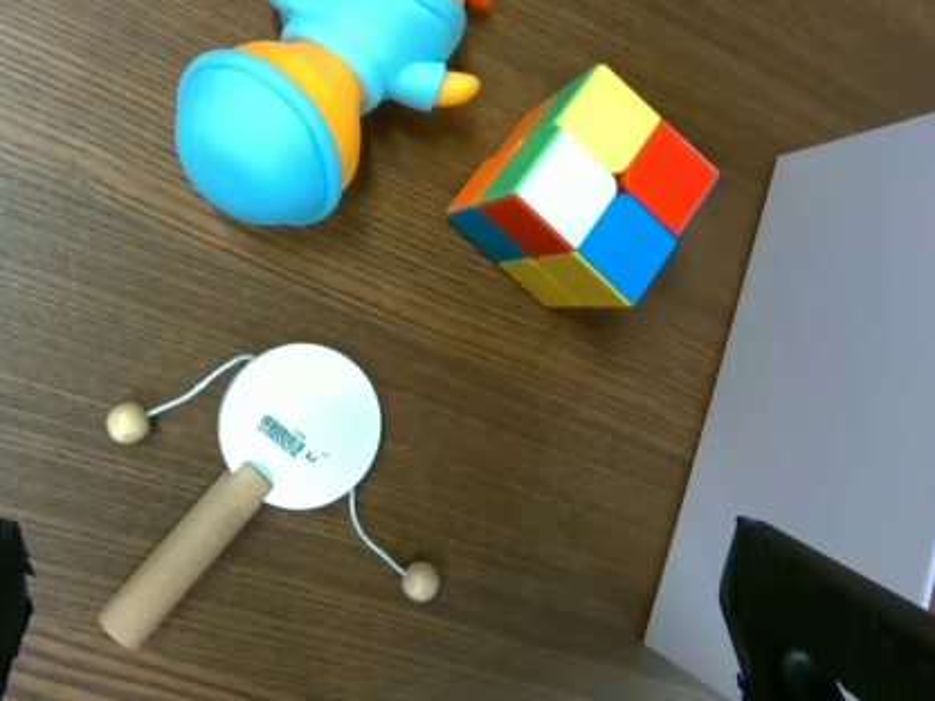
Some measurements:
range to the colour cube from gripper tips - 13.3 centimeters
the wooden stick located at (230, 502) left-right relation to gripper - left
the white disc rattle fingertip range - 12.8 centimeters
end effector to the wooden stick axial - 9.2 centimeters
